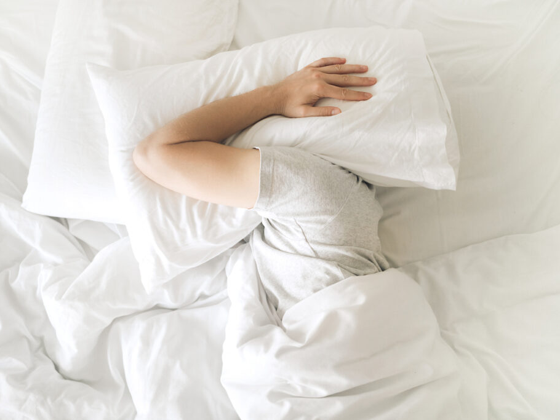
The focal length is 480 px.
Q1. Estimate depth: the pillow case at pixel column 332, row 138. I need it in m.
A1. 0.818

